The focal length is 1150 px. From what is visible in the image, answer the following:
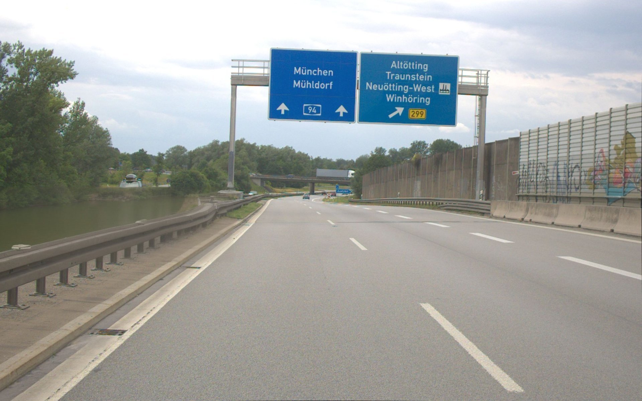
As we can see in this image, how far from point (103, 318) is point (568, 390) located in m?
5.52

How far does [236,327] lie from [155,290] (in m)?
3.75

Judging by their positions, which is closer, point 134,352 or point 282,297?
point 134,352

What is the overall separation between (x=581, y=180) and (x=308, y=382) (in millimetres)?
39815

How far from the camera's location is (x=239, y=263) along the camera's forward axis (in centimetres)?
2195

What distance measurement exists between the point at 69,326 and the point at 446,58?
5890 cm

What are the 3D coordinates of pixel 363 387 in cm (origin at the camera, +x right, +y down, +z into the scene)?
(34, 146, 880)

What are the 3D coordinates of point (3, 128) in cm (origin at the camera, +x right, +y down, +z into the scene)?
(-2098, -450, 7626)

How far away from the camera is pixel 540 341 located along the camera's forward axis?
11.4 metres

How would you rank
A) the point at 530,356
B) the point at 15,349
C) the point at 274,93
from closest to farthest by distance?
the point at 15,349 → the point at 530,356 → the point at 274,93

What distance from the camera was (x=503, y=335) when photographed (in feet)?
38.7

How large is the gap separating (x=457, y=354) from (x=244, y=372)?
2.19 meters

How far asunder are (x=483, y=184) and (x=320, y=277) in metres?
57.4

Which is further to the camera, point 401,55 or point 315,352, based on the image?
point 401,55

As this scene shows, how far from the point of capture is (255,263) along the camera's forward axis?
72.5 ft

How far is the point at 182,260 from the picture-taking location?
69.1 ft

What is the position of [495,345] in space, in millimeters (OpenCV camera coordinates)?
(1697, 1420, 10998)

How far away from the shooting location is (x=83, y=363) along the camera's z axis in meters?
9.80

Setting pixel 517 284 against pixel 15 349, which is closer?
pixel 15 349

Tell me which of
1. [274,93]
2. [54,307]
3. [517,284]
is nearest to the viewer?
[54,307]

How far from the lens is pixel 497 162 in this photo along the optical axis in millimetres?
70500

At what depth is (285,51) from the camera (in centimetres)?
6826

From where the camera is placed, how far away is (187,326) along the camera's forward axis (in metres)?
12.3
